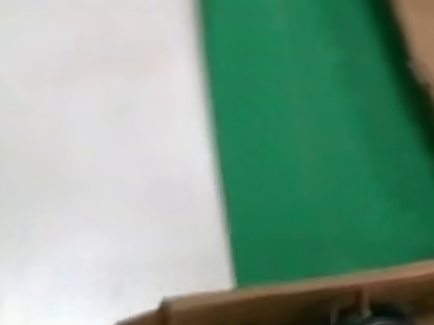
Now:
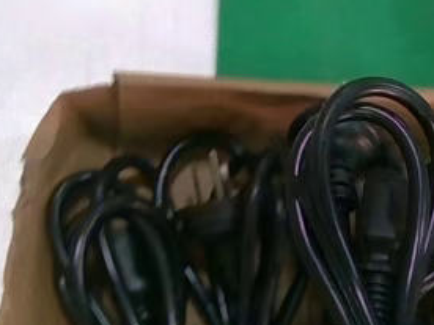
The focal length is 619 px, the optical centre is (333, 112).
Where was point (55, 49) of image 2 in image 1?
[82, 270]
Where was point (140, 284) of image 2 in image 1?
out of view
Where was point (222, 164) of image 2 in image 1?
out of view
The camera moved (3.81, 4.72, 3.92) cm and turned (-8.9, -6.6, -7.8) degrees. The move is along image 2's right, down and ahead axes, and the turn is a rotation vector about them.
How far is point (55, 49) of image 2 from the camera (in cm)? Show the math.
Match in image 1: (82, 270)
Lens distortion: small
With the camera's turn undone = (82, 270) rotated by (8.9, 6.6, 7.8) degrees = (155, 138)
Shift in x = 155 − 55 = 100 px
Pixels from centre = 155 − 333 = -178 px
Depth = (focal length × move right − pixels from centre × move ahead) ÷ shift = (619 × 3.81 − (-178) × 3.92) ÷ 100 = (2358.39 − (-697.76)) ÷ 100 = 3056.15 ÷ 100 = 30.6 cm
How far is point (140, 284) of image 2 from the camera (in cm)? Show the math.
Match in image 1: out of view, so can't triangulate
Estimated depth ≈ 24.3 cm
